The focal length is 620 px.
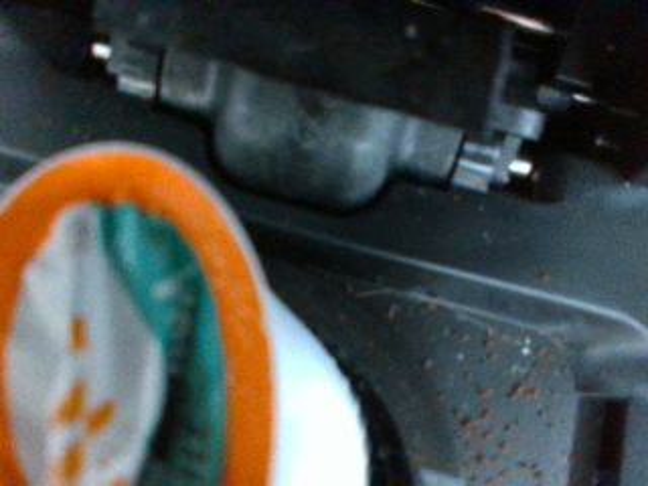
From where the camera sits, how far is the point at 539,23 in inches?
3.44

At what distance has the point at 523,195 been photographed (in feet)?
0.261

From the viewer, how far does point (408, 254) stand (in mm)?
75

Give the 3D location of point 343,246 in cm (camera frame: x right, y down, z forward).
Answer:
(0.1, 0.0, 7.5)

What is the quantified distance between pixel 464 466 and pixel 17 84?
0.073m

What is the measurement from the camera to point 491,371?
0.082m

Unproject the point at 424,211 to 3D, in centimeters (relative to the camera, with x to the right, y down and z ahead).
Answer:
(1.1, -0.4, 7.7)

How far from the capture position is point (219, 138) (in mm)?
75

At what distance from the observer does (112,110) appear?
76 mm

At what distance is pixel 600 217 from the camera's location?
79mm

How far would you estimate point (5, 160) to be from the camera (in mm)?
75

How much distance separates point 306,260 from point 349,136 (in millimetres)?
18

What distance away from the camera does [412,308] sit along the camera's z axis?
83mm

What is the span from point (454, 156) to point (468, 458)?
1.49 inches

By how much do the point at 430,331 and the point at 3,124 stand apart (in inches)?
2.32

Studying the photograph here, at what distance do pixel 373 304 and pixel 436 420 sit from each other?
18 mm

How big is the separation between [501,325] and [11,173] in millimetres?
66

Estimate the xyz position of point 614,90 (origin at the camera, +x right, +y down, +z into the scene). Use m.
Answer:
(0.039, -0.021, 0.087)
